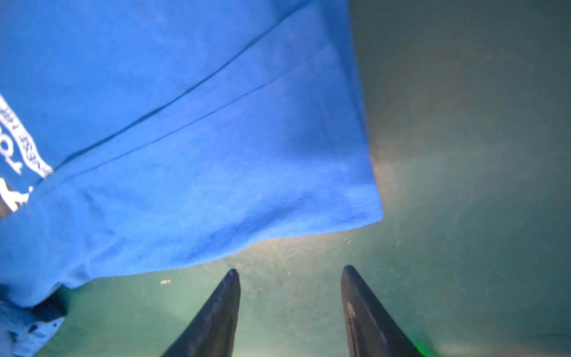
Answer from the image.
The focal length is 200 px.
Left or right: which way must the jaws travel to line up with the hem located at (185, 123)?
left

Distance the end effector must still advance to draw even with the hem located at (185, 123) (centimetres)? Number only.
6.0

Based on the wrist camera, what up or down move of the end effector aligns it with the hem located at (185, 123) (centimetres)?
up by 5.7

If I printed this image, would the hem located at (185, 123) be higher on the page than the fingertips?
yes

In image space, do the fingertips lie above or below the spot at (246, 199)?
below

